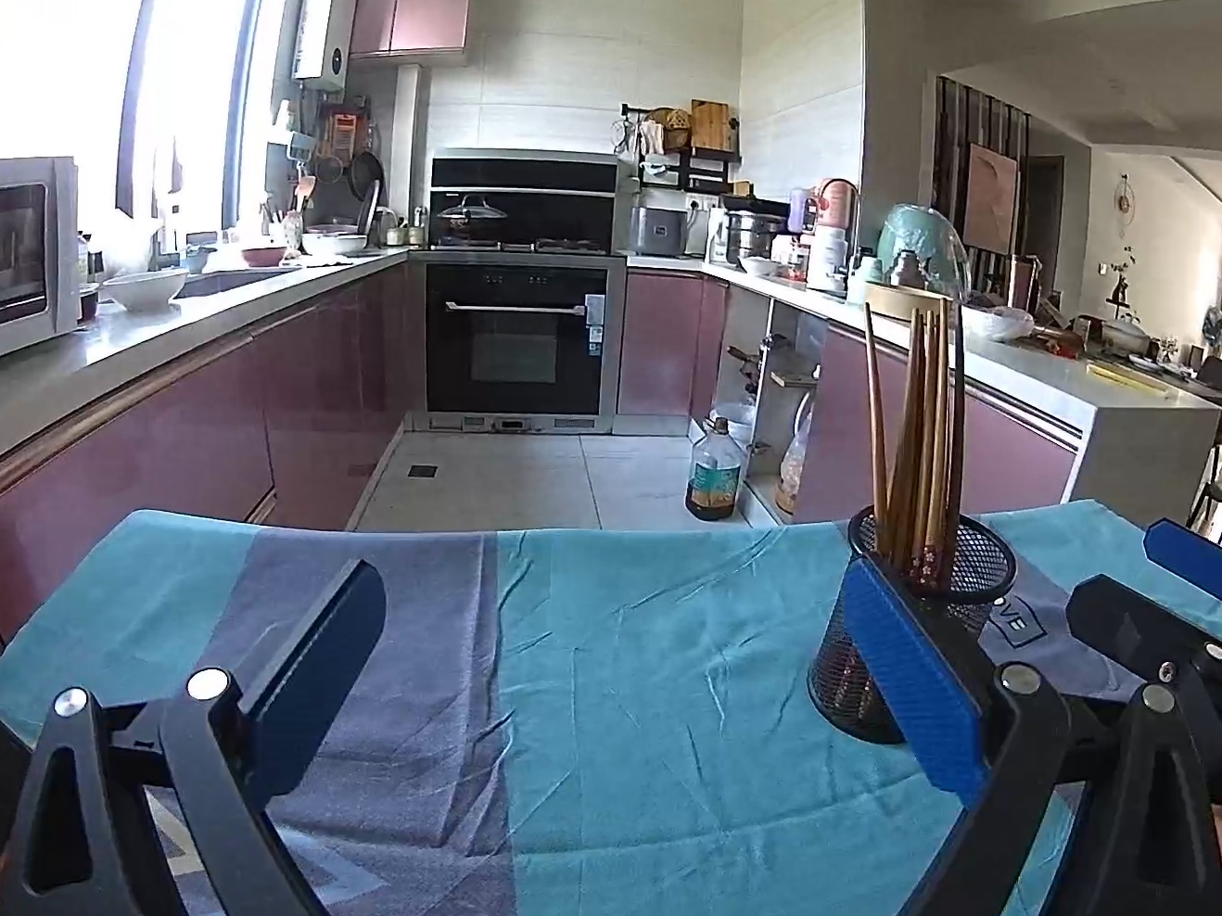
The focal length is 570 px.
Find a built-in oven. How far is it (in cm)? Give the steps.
Pixel: (518, 349)
Edge pixels: (426, 338), (619, 345)
Span in pixels = sqrt((619 - 426)^2 + (345 - 338)^2) = 193 px
True span: about 81.1 cm
Depth = focal length * true span / span in pixels = 570 * 81.1 / 193 = 239.5 cm
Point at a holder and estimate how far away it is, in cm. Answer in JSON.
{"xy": [845, 677], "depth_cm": 23.3}
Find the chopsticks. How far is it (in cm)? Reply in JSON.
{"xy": [917, 433], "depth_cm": 28.5}
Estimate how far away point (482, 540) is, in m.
0.364
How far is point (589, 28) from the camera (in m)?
2.404
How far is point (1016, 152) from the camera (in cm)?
287.6
